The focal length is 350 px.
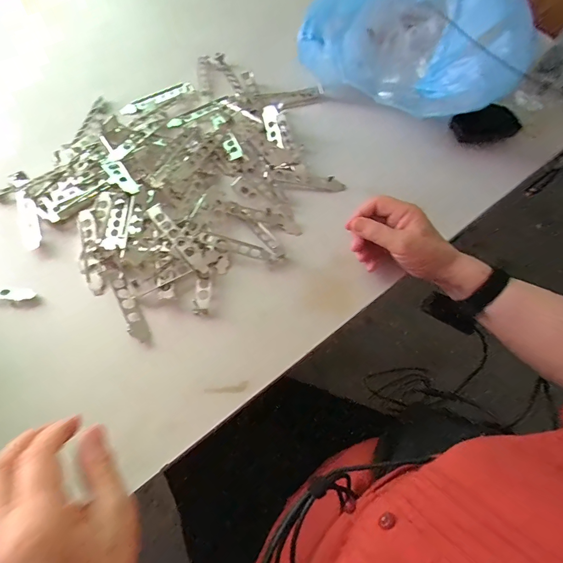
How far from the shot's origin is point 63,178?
484mm

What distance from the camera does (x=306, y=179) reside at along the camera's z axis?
521 millimetres

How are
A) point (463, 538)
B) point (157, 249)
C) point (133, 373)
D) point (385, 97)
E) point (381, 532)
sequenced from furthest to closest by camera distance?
point (385, 97)
point (157, 249)
point (133, 373)
point (381, 532)
point (463, 538)

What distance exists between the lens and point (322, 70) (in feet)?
1.87

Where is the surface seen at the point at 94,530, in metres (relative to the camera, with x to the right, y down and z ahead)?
(-0.121, 0.160, 0.226)

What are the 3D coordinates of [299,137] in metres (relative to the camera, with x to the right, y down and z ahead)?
(0.030, -0.240, 0.583)

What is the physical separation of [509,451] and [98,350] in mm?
411

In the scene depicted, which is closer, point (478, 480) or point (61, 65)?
point (478, 480)

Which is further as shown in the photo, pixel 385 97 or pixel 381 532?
pixel 385 97

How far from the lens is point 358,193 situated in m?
0.52

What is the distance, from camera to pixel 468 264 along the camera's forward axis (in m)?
0.41

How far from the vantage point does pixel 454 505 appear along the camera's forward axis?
0.24 meters

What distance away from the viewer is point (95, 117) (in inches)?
21.50

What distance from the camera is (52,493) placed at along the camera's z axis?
8.89 inches

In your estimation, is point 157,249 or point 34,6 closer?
point 157,249

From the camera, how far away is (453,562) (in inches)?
8.50

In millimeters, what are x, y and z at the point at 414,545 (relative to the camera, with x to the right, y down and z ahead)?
(89, 176, 235)

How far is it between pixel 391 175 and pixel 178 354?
52.5 cm

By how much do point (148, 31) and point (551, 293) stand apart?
2.993 ft

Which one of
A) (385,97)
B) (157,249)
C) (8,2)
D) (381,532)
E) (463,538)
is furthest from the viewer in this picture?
(8,2)

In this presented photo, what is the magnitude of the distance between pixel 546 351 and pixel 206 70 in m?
0.66

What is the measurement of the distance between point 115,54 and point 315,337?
777 millimetres
